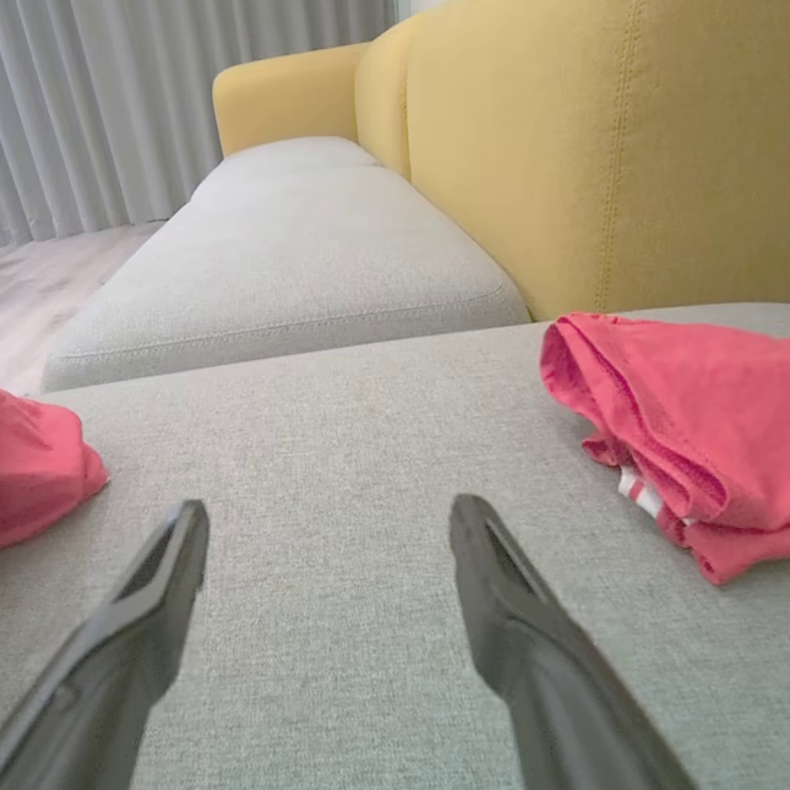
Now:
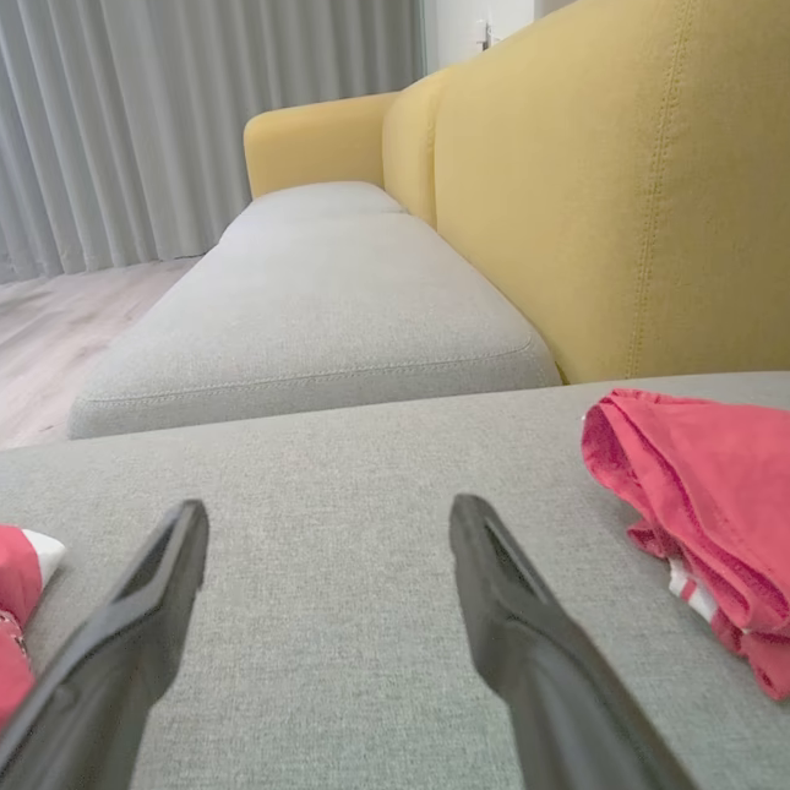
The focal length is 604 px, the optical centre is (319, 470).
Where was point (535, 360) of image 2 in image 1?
[506, 304]
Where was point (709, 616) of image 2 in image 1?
[655, 513]
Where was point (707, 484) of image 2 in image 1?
[656, 391]
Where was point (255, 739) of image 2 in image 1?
[226, 640]
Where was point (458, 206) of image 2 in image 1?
[431, 156]
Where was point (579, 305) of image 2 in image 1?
[549, 247]
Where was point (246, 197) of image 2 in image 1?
[217, 157]
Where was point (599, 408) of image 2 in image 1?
[555, 327]
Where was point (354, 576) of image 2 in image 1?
[321, 495]
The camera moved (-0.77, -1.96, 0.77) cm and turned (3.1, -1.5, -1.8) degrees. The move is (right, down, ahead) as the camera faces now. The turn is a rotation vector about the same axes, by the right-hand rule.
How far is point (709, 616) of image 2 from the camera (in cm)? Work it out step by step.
Match in image 1: (655, 513)
Lens distortion: small
Corrected for the turn = (655, 513) rotated by (-3.1, 1.5, 1.8) degrees = (676, 558)
Parallax in y = 558 - 616 = -58 px
Pixels from centre = 558 - 470 = 88 px
Depth = (focal length × move down - pixels from centre × move ahead) / parallax = (604 × (-1.96) - 88 × 0.77) / (-58) = (-1183.84 - 67.76) / (-58) = -1251.6 / (-58) = 21.6 cm
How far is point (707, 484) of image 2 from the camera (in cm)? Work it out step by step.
Match in image 1: (656, 391)
Lens distortion: small
Corrected for the turn = (656, 391) rotated by (-3.1, 1.5, 1.8) degrees = (677, 434)
Parallax in y = 434 - 484 = -50 px
Pixels from centre = 434 - 470 = -36 px
Depth = (focal length × move down - pixels from centre × move ahead) / parallax = (604 × (-1.96) - (-36) × 0.77) / (-50) = (-1183.84 - (-27.72)) / (-50) = -1156.12 / (-50) = 23.1 cm
